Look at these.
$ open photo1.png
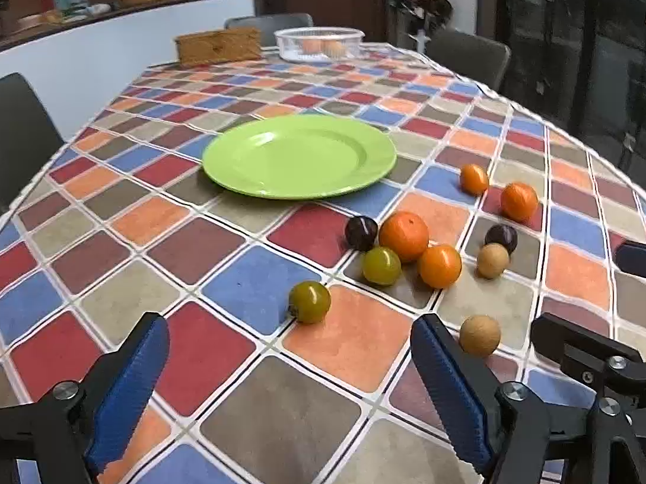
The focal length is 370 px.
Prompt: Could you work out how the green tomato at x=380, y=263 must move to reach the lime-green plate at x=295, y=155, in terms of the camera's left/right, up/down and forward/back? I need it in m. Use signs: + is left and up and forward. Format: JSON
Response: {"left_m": 0.058, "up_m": 0.106, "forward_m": 0.180}

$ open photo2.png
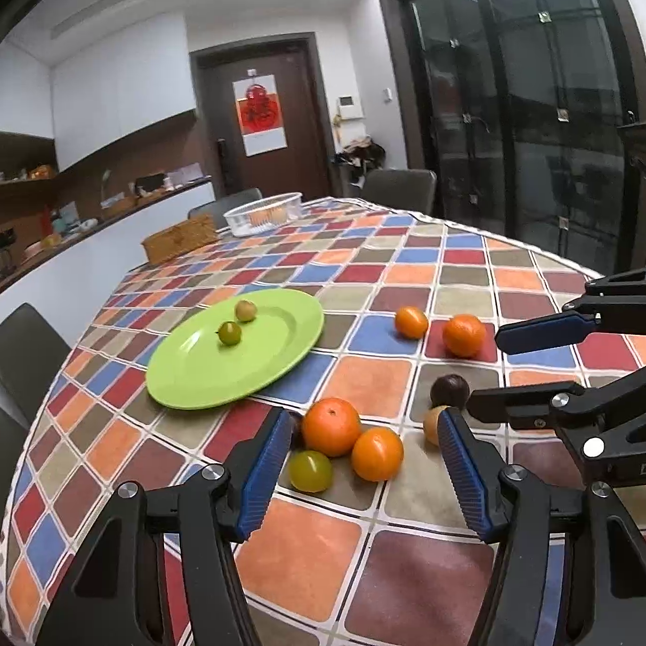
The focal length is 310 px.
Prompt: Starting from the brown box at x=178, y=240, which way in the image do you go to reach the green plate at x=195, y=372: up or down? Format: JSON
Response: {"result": "down"}

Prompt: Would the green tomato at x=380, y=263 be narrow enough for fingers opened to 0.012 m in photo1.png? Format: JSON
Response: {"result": false}

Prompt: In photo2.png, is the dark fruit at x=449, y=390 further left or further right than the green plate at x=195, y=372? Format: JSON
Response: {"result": "right"}

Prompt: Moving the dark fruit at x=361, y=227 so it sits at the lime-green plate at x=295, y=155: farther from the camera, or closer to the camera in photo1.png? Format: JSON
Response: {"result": "farther"}

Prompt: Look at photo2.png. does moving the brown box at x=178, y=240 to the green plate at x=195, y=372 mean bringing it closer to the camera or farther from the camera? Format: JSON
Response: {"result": "closer"}

